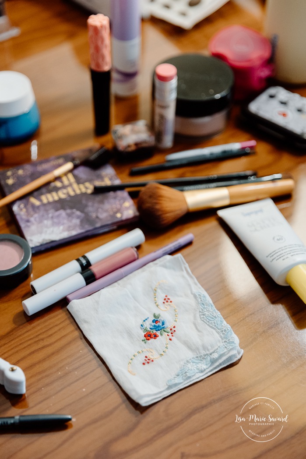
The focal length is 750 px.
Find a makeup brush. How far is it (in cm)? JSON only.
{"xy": [194, 200], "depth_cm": 65.5}
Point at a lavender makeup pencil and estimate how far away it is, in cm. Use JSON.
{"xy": [129, 268], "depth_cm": 61.1}
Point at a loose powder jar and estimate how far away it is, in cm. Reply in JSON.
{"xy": [202, 95], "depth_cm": 69.7}
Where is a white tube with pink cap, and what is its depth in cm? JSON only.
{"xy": [165, 104], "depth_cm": 68.0}
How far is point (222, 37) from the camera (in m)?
0.779
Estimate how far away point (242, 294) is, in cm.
60.9
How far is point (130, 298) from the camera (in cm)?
59.3
